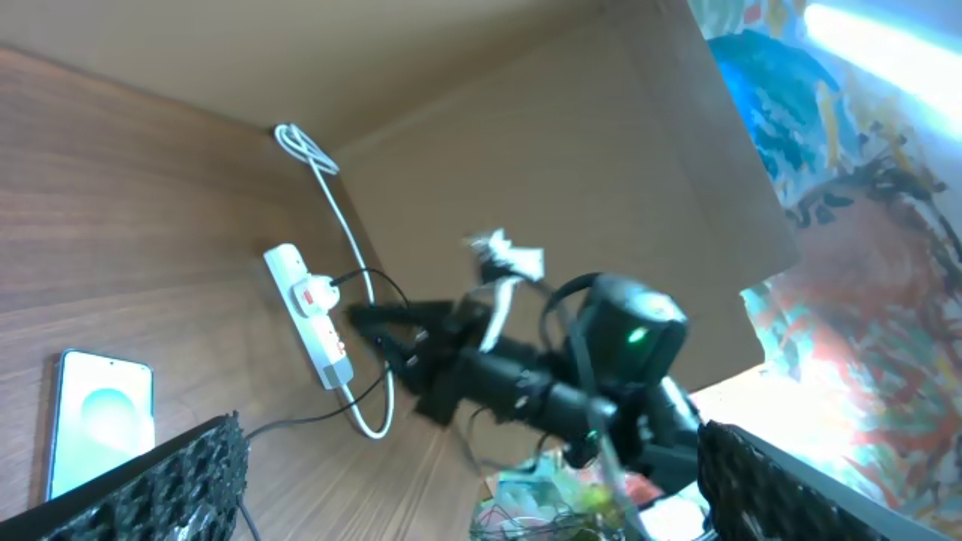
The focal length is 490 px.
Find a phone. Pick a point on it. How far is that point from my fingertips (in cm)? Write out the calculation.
Where the fingertips would meet: pixel (477, 443), depth ≈ 9.5 cm
Phone: pixel (105, 385), depth ≈ 35.6 cm
Forward = object depth - fingertip depth = 35.6 - 9.5 = 26.1 cm
Right of the fingertips ≈ -27.7 cm
Down from the fingertips ≈ 5.0 cm
Total distance = √(forward² + right² + down²) = √(26.1² + (-27.7)² + 5.0²) = 38.4 cm
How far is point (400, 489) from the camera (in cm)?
71.2
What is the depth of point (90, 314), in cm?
37.7
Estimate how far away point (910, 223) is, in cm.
240.1
